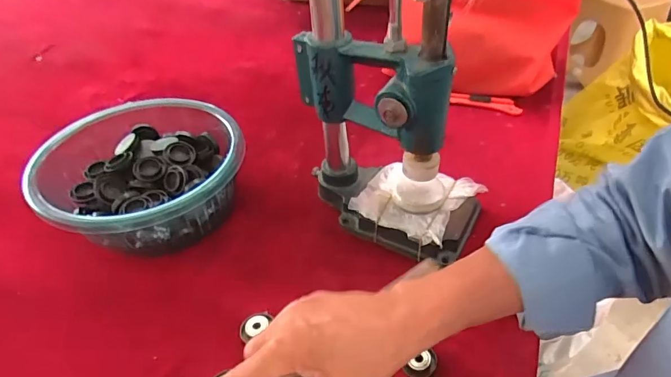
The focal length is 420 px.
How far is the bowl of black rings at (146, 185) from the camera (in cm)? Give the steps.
Edge pixels: (21, 174), (238, 173)
Actual span ≈ 24.7 cm
Apparent span = √((238 - 21)² + (174 - 173)²) = 217 px
Depth = focal length × actual span / apparent span = 420 × 24.7 / 217 = 47.8 cm
